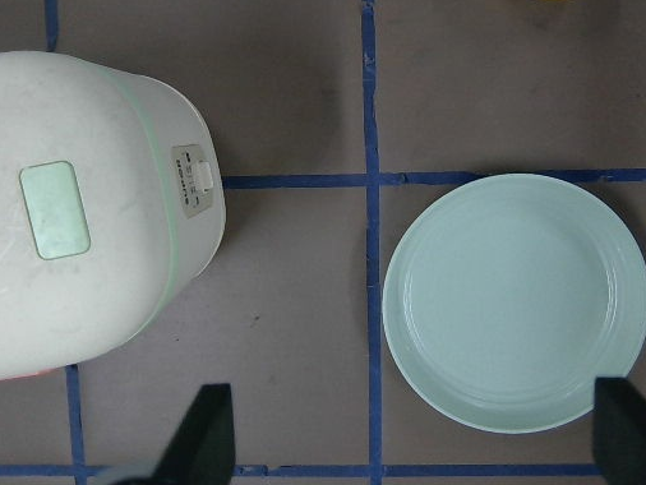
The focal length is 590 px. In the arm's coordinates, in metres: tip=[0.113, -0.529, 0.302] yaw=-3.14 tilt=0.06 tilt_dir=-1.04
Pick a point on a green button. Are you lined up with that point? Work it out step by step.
Green button: at (49, 184)
Going straight down, the gripper lands at: (394, 236)
Gap right in the image ≈ -0.167 m
Gap up in the image ≈ 0.054 m
Image right, in the arm's axes = (cos(yaw), sin(yaw)) = (cos(-3.14), sin(-3.14)) = (-1.000, -0.002)
Image up, in the arm's axes = (-sin(yaw), cos(yaw)) = (0.002, -1.000)
Move = gap right × image right + gap up × image up = -0.167 × (-1.000, -0.002) + 0.054 × (0.002, -1.000) = (0.167, -0.054) m
New position = tip + move = (0.113, -0.529) + (0.167, -0.054) = (0.280, -0.583) m
Length of the move = √(0.167² + (-0.054)²) = 0.176 m
Lined up (within 0.02 m)? 0.176 ≥ 0.02, so no
